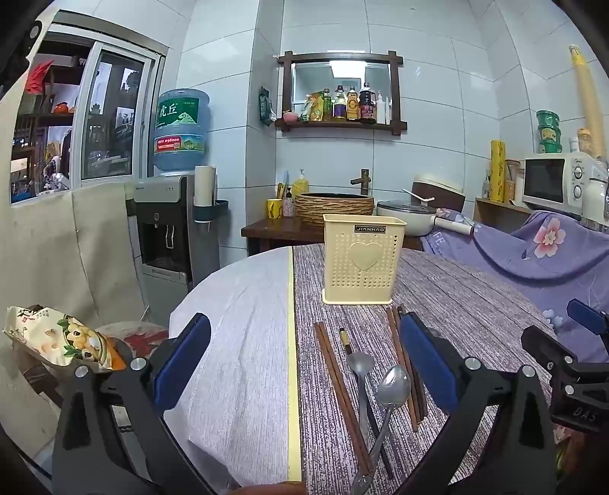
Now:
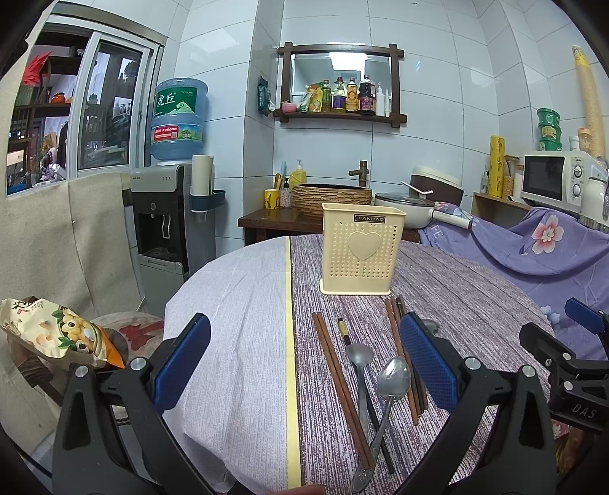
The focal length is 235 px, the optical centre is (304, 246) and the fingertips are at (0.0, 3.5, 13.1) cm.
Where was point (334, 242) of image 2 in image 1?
[335, 253]
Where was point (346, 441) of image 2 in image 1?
[347, 447]
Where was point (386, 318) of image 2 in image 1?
[388, 327]
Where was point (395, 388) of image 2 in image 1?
[395, 396]
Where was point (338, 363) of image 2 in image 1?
[339, 371]
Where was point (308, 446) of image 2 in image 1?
[309, 453]
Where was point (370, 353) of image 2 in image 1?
[371, 362]
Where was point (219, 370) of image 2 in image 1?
[222, 379]
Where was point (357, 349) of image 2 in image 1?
[359, 358]
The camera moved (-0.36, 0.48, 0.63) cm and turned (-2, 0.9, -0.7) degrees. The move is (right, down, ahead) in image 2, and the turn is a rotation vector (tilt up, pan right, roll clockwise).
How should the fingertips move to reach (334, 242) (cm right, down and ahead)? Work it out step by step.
In image 1: (335, 253)
Lens distortion: small
With the camera's turn undone = (335, 253) rotated by (2, -0.9, 0.7) degrees = (331, 245)
Disparity in x = 331 − 334 = -3 px, too small to triangulate
Depth by eye ≈ 38.7 cm
Right of the camera = (x − centre x) × depth ÷ focal length = (334 − 304) × 38.7 ÷ 235 = 4.9 cm
Down from the camera = (y − centre y) × depth ÷ focal length = (242 − 246) × 38.7 ÷ 235 = -0.7 cm
From the fingertips = (right, down, depth) − fingertips = (4.9, -0.7, 38.7) − (0.0, 3.5, 13.1) = (4.9, -4.2, 25.6) cm
Between the fingers? no
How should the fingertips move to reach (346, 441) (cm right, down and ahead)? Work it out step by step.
In image 1: (347, 447)
Lens distortion: too large to triangulate
Depth by eye ≈ 15.3 cm
Right of the camera ≈ 3.8 cm
Down from the camera ≈ 17.5 cm
From the fingertips = (right, down, depth) − fingertips = (3.8, 17.5, 15.3) − (0.0, 3.5, 13.1) = (3.8, 14.0, 2.2) cm
Between the fingers? no
